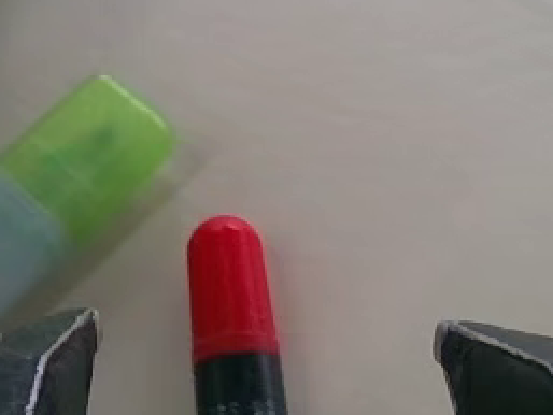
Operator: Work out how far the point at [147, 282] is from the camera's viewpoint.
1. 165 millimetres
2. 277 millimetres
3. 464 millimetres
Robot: 1. 165 millimetres
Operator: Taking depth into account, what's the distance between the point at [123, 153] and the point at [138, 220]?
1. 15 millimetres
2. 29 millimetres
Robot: 1. 15 millimetres
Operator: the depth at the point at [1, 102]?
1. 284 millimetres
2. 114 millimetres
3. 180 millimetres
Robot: 3. 180 millimetres
